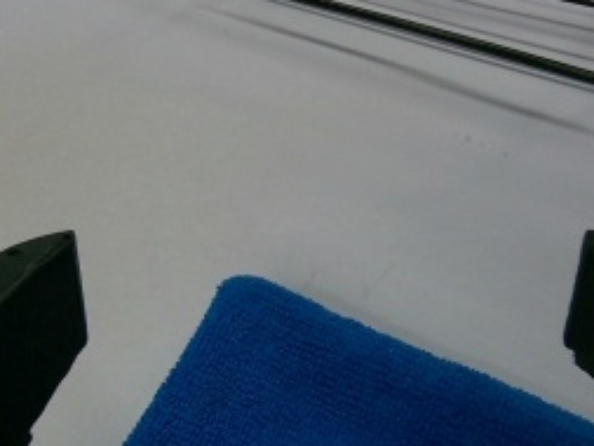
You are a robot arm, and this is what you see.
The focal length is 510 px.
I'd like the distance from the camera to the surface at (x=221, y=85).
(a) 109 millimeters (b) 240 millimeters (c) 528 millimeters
b

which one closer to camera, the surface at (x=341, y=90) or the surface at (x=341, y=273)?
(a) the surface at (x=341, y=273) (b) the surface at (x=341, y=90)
a

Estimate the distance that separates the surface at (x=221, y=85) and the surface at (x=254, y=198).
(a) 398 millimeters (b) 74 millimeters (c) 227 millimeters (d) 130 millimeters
b

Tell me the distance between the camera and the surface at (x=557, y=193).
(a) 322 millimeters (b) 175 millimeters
b

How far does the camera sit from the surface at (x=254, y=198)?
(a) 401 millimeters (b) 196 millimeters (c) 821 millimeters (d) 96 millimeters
b

